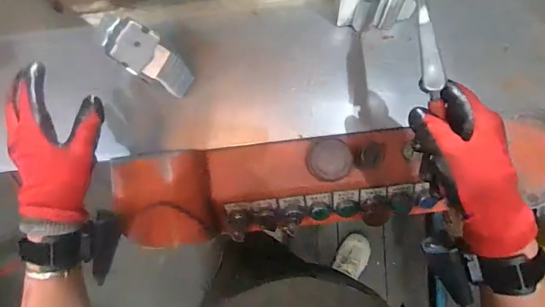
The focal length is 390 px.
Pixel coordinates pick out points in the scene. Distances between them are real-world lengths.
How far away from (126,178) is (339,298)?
0.314 metres

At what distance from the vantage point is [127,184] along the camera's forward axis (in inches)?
20.59

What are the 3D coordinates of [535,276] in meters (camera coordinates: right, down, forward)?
(0.221, 0.104, 0.319)

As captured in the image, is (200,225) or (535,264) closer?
(535,264)

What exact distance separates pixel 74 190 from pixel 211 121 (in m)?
0.215

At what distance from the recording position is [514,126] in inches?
20.04

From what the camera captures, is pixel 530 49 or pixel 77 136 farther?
pixel 530 49

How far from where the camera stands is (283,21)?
555mm

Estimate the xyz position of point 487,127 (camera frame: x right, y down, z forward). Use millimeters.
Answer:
(183, -22, 324)

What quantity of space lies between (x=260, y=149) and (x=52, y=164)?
0.845 feet

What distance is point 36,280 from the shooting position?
38.4 cm

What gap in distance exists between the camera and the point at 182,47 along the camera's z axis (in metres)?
0.550

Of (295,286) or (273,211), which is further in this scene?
(273,211)

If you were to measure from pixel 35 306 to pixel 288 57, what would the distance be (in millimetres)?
423

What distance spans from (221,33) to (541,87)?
1.443ft

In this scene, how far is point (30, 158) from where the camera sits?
0.386m

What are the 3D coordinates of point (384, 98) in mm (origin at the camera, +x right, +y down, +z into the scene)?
(160, -78, 547)

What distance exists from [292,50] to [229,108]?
0.407 feet

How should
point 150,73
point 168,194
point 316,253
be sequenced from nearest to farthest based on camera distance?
point 150,73 → point 168,194 → point 316,253

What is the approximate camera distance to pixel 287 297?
42.1 cm

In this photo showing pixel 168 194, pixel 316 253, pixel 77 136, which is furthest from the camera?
pixel 316 253

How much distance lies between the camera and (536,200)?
0.486 meters

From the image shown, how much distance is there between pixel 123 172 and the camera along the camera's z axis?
52.9cm
